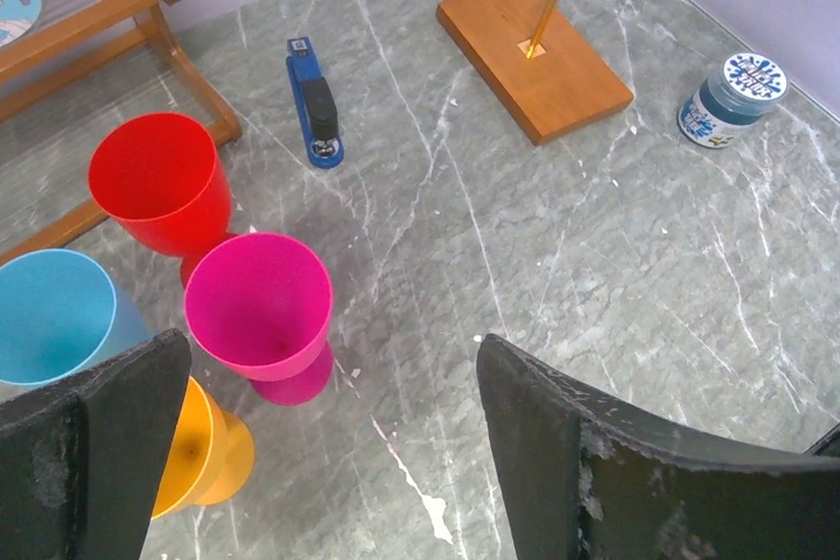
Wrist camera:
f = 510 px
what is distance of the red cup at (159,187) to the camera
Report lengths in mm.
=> 379 millimeters from the camera.
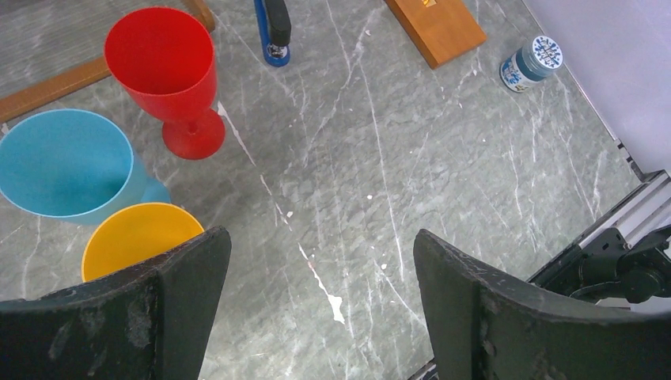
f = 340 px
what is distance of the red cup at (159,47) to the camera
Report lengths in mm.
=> 316 millimeters from the camera.
